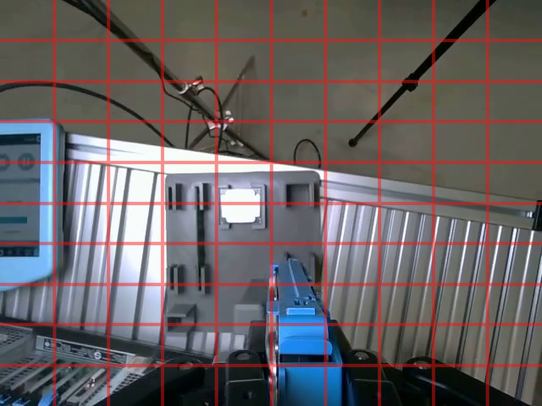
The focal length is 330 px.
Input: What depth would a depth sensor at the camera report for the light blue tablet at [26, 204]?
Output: ~437 mm
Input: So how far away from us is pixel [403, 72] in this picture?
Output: ~1254 mm
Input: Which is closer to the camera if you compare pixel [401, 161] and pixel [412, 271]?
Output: pixel [412, 271]
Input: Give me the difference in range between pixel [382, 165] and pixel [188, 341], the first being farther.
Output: ~799 mm
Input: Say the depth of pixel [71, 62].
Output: ~1333 mm
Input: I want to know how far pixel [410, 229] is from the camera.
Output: ~438 mm
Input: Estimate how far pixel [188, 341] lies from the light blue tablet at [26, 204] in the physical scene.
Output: ~285 mm
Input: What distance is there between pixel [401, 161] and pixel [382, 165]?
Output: ~72 mm
